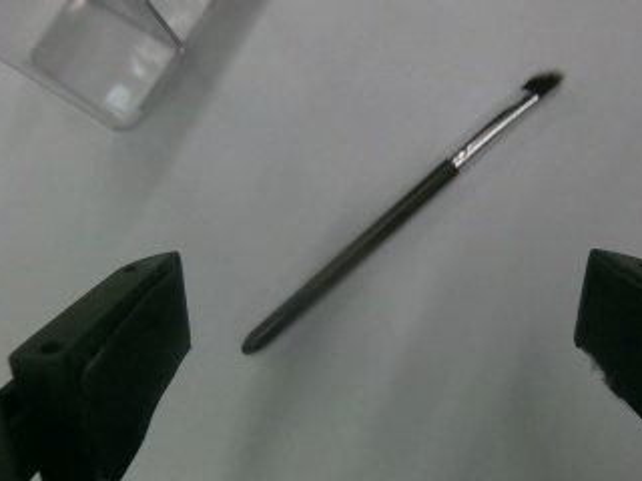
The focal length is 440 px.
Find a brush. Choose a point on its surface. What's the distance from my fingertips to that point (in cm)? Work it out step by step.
Where the fingertips would meet: at (377, 269), depth ≈ 11.4 cm
Brush: at (396, 215), depth ≈ 16.4 cm
Ahead = object depth − fingertip depth = 16.4 − 11.4 = 5.0 cm
Right of the fingertips ≈ 1.2 cm
Down from the fingertips ≈ -1.7 cm
Straight-line distance = √(ahead² + right² + down²) = √(5.0² + 1.2² + (-1.7)²) = 5.4 cm
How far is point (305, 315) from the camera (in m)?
0.163
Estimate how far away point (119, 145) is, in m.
0.176
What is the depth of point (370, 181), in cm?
16.7
